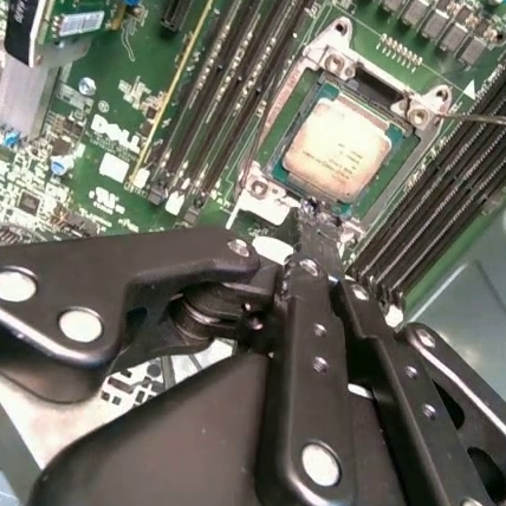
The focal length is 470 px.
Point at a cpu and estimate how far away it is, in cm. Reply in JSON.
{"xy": [336, 151], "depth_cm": 22.7}
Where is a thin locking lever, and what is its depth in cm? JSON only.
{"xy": [498, 119], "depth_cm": 17.2}
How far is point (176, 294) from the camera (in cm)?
10.8
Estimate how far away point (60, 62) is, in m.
0.181
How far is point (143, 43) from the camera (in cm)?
21.6
